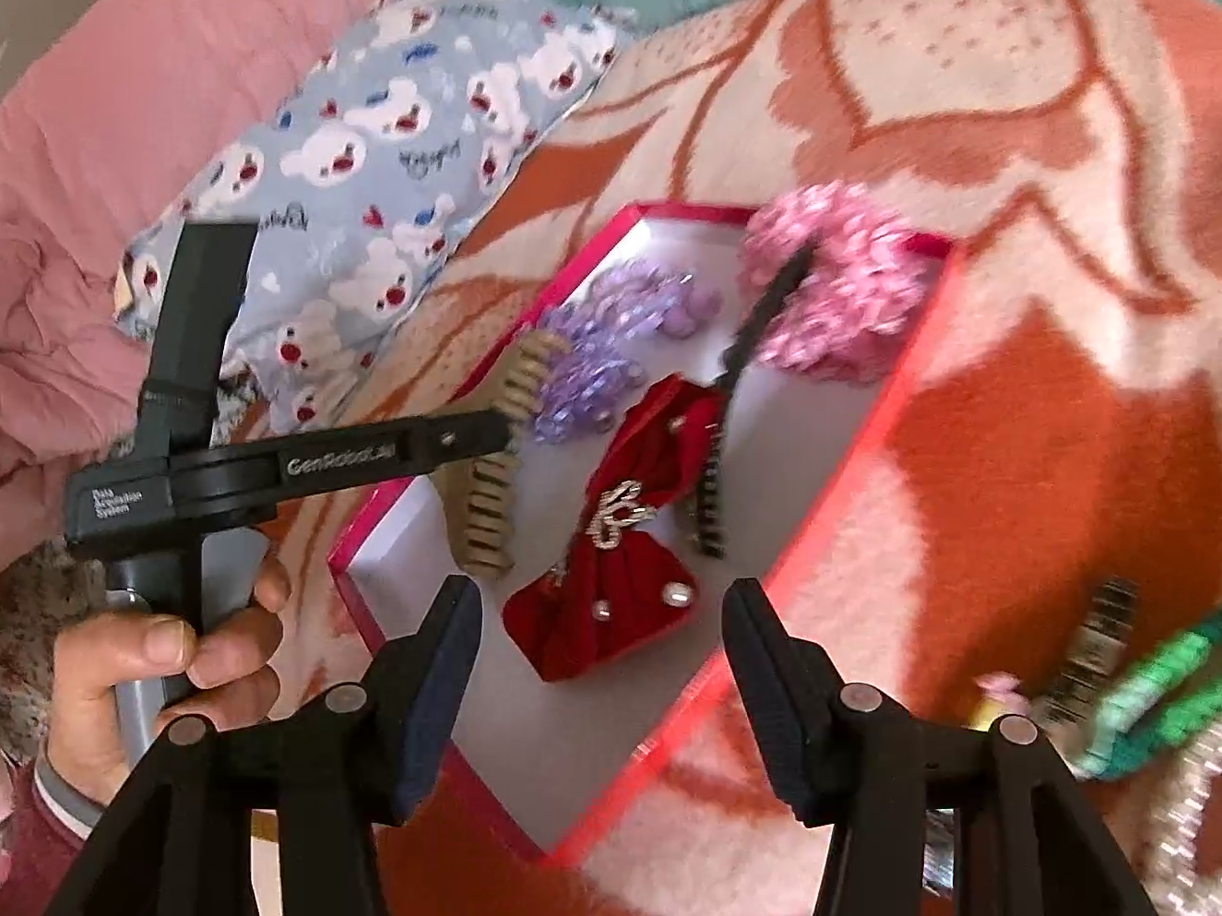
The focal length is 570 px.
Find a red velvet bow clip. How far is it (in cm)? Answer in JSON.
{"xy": [618, 589], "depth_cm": 19.4}
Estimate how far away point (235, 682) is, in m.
0.160
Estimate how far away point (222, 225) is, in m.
0.151
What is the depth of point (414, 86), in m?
0.423
